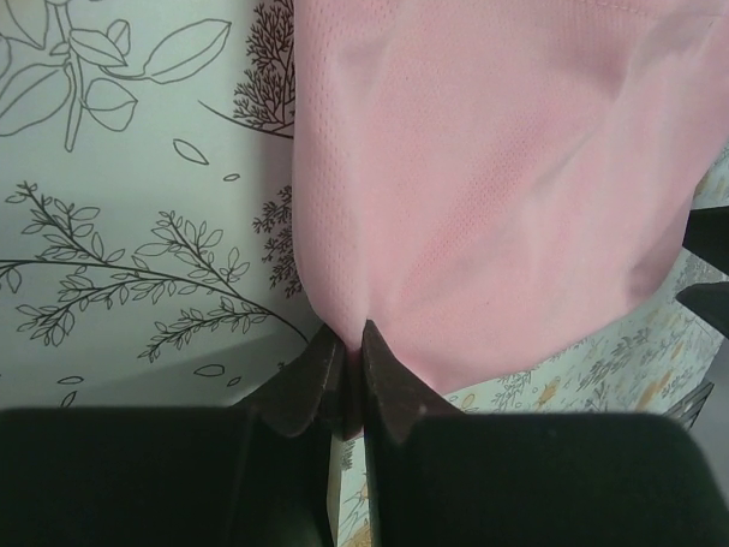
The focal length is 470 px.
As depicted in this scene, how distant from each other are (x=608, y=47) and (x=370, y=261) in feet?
0.390

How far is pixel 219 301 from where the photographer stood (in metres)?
0.121

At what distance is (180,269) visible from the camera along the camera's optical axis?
0.365 ft

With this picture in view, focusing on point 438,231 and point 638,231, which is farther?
point 638,231

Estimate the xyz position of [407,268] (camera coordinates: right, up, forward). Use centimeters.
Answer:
(1.4, 0.2, 15.3)

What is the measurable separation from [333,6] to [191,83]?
0.036 m

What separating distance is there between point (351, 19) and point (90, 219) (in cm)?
7.2

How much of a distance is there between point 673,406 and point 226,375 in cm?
61.9

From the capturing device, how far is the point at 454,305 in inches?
6.86

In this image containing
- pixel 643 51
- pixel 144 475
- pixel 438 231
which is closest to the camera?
pixel 144 475

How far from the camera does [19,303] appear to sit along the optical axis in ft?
0.303

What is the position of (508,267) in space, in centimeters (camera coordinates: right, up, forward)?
(5.6, 0.2, 18.5)

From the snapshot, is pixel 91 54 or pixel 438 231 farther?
pixel 438 231

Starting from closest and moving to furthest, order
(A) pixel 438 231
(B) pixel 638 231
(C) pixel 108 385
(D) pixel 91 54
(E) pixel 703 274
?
1. (D) pixel 91 54
2. (C) pixel 108 385
3. (A) pixel 438 231
4. (B) pixel 638 231
5. (E) pixel 703 274

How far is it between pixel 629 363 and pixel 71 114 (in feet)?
1.354

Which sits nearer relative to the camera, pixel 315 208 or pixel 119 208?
pixel 119 208

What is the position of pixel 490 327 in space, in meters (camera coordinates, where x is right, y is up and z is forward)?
(0.051, -0.022, 0.193)

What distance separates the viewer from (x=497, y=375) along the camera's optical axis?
0.698 ft

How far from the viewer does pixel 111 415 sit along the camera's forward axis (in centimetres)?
3.3

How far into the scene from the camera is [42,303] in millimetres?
95

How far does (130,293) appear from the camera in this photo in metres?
0.106

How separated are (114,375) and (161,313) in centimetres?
1.9

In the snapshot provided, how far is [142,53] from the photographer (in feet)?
0.292
